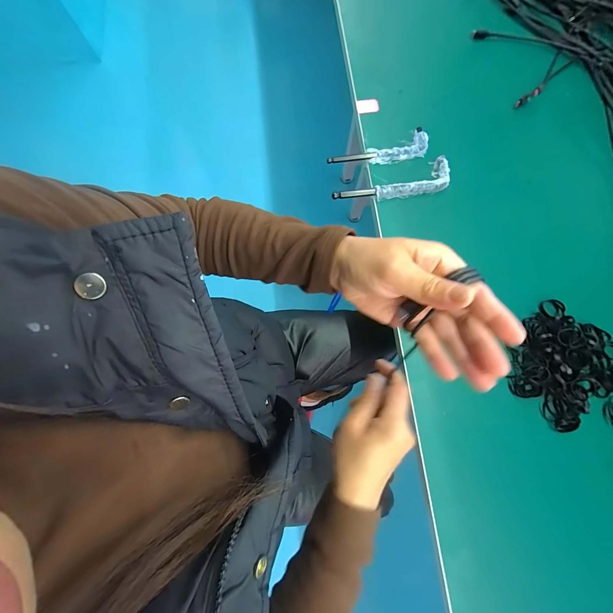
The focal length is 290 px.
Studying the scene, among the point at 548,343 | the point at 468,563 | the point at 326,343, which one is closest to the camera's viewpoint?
the point at 548,343

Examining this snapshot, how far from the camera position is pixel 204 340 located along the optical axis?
0.141m

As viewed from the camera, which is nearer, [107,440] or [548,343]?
[107,440]

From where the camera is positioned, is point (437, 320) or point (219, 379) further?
point (437, 320)

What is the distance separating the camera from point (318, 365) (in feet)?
1.742

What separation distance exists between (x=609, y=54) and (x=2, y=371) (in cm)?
82.7

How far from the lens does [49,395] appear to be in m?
0.117

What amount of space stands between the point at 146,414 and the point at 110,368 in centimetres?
4.3

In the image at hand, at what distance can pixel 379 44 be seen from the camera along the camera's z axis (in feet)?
1.776

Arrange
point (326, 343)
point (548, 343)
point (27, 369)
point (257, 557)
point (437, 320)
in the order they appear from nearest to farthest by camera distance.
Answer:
1. point (27, 369)
2. point (257, 557)
3. point (437, 320)
4. point (548, 343)
5. point (326, 343)

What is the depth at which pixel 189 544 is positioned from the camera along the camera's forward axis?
0.166 meters

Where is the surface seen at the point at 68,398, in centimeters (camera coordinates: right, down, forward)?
(-10.3, 4.0, 12.3)

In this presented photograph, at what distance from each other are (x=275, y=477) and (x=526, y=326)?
1.243 feet

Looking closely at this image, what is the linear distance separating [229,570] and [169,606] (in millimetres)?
31

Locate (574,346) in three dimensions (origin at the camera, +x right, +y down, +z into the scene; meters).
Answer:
(0.335, 0.051, 0.357)

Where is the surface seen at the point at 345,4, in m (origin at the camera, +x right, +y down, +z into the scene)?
(0.071, -0.549, 0.518)

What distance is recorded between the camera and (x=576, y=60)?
1.561 feet

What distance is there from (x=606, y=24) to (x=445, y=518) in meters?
1.343

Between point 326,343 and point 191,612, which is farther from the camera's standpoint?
point 326,343

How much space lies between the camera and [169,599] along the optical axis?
0.494 ft

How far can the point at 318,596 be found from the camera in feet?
0.782

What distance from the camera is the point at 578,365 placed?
34.8cm

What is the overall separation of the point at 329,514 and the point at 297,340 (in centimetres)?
29.4
